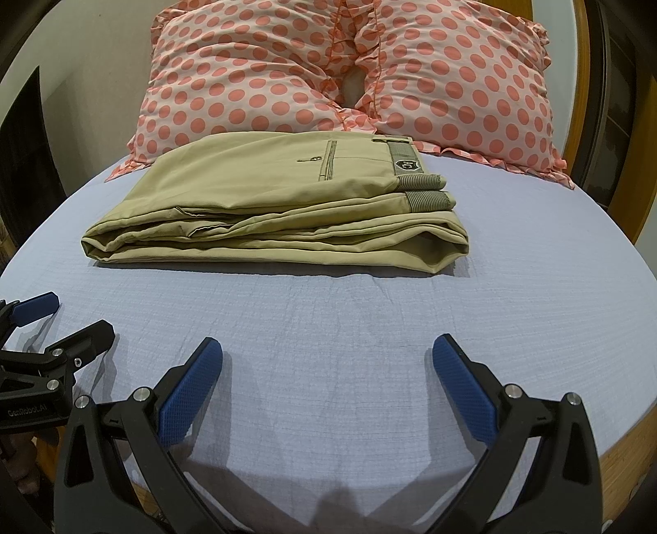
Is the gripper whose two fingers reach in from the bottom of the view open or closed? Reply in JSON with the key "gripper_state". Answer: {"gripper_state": "open"}
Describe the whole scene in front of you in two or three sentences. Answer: A folded olive-khaki garment lies on a pale bluish-lavender sheet. Behind it are two pink pillows with coral polka dots and ruffled edges. Black gripper fingers with blue pads reach in from the bottom, and part of another similar gripper shows at the left.
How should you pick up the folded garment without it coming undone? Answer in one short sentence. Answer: Grip all of its layers together firmly and lift it slowly while keeping it level.
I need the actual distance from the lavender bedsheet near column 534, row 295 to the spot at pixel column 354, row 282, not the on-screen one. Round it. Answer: 13 cm
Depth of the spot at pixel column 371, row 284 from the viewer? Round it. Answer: 15 cm
